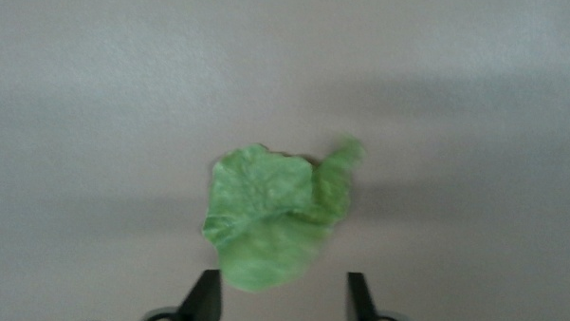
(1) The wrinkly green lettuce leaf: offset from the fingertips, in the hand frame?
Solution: 0.6 inches left, 0.2 inches up, 5.4 inches forward
